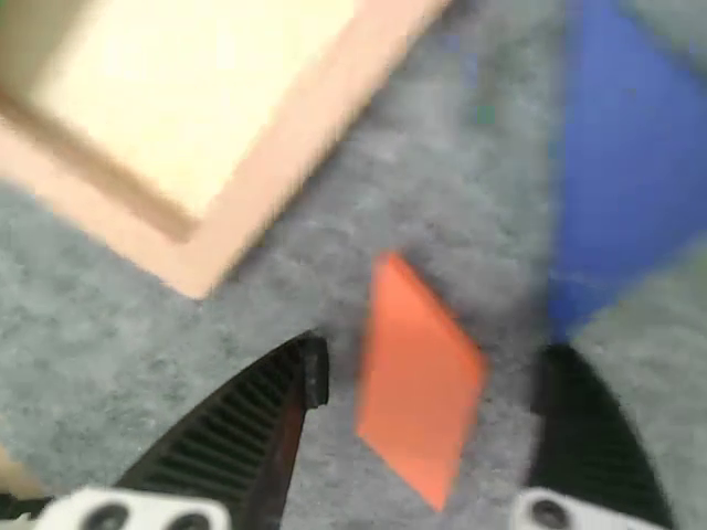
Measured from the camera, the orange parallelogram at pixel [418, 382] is 10.8 centimetres away.
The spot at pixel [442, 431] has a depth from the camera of 11.4 centimetres.
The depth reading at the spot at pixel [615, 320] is 10.6 centimetres.
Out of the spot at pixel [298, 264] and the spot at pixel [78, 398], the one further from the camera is the spot at pixel [78, 398].
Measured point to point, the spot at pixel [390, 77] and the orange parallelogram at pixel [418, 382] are 6.2 centimetres apart.
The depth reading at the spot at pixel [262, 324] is 11.6 centimetres.
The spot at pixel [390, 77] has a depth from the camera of 8.7 centimetres.
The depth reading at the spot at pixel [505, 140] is 9.0 centimetres.
